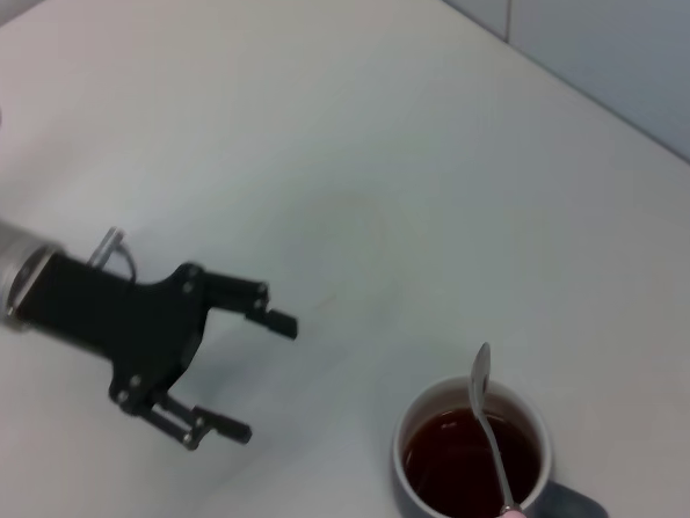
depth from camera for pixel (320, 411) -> Looks like 46.9 centimetres.
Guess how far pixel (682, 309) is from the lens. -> The camera is 46.5 centimetres from pixel (682, 309).
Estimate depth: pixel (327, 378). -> Maybe 48.0 centimetres.
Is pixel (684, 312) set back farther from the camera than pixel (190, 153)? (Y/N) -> N
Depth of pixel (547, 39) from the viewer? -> Roughly 56.4 centimetres from the viewpoint.
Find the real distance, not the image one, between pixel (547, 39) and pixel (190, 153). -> About 30.9 centimetres apart.
